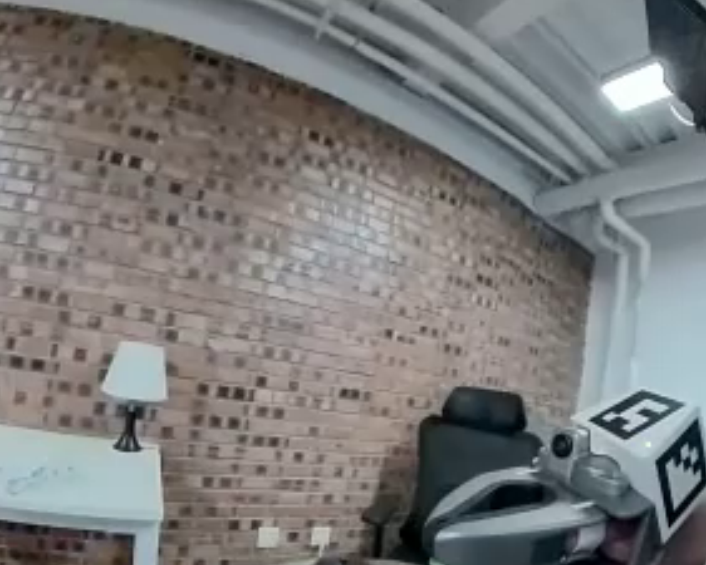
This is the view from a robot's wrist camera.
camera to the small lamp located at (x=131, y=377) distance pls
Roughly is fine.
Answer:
1.04 m
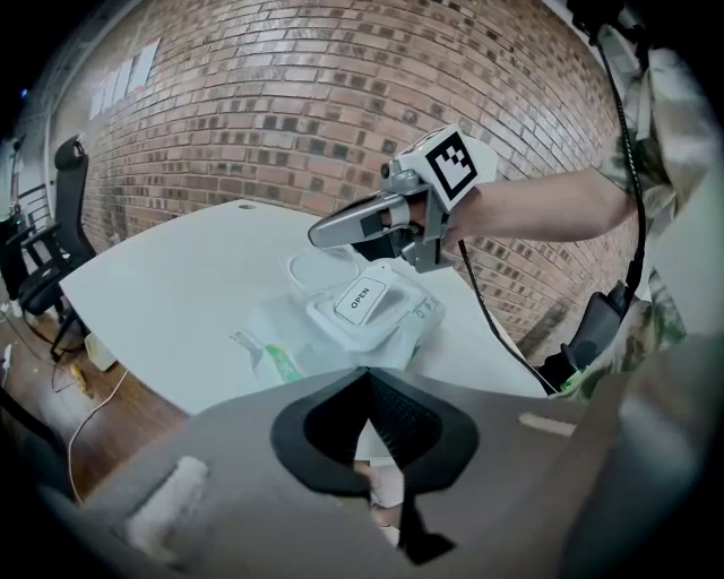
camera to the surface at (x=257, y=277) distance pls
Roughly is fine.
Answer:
0.22 m
